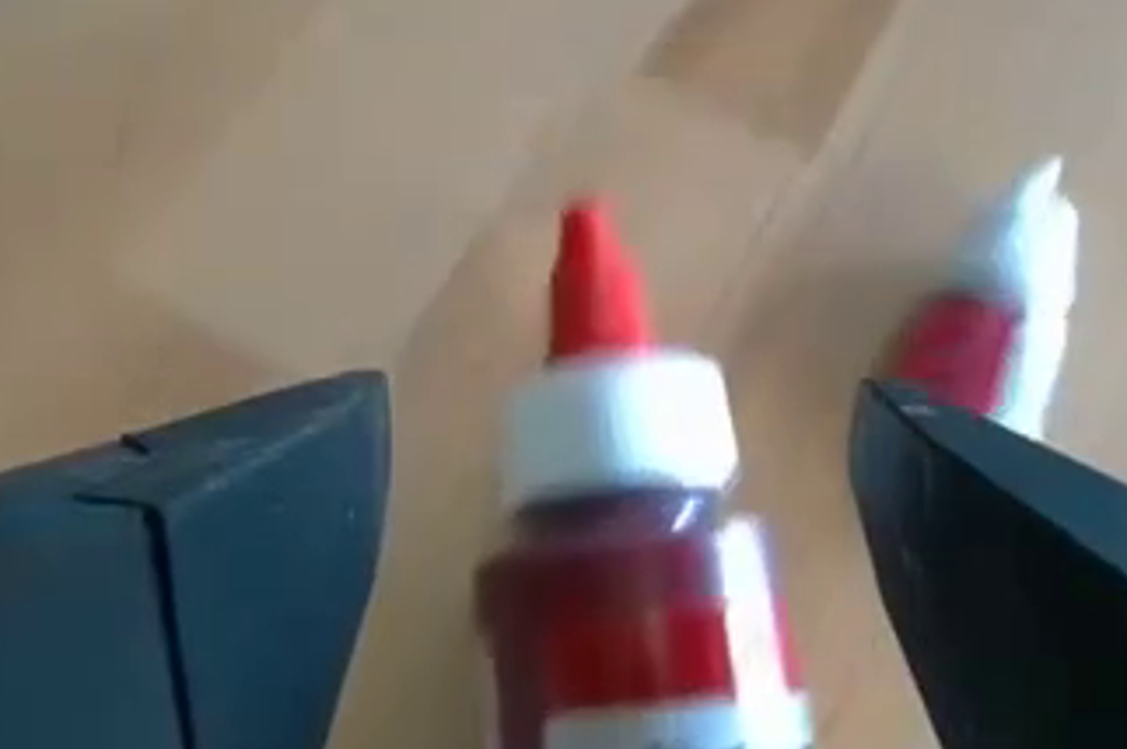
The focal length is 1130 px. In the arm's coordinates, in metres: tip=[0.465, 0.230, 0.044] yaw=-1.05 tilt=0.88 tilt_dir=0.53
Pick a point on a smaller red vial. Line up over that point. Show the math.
Smaller red vial: at (953, 330)
Going straight down, the gripper lands at: (626, 460)
Offset right in the picture ≈ 0.044 m
Offset up in the picture ≈ 0.022 m
Picture right, in the arm's axes = (cos(yaw), sin(yaw)) = (cos(-1.05), sin(-1.05)) = (0.498, -0.867)
Picture up, in the arm's axes = (-sin(yaw), cos(yaw)) = (0.867, 0.498)
Move = offset right × picture right + offset up × picture up = 0.044 × (0.498, -0.867) + 0.022 × (0.867, 0.498) = (0.041, -0.027) m
New position = tip + move = (0.465, 0.230) + (0.041, -0.027) = (0.506, 0.203) m
Distance to move = √(0.041² + (-0.027)²) = 0.049 m
Lined up before the move (within 0.02 m)? 0.049 ≥ 0.02, so no
